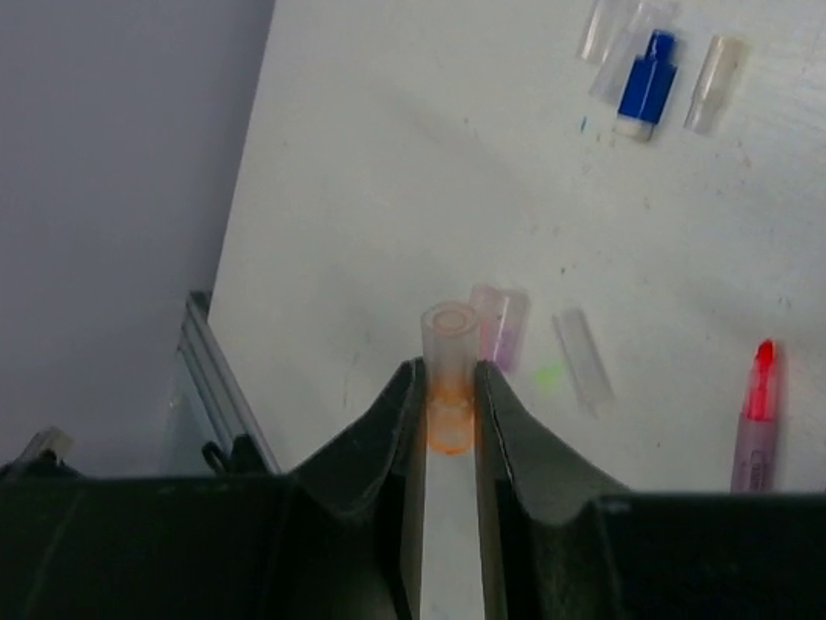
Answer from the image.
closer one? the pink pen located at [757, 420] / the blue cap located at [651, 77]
The pink pen

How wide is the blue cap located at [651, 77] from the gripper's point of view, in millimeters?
15 mm

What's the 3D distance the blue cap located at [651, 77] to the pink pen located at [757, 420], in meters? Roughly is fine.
0.13 m

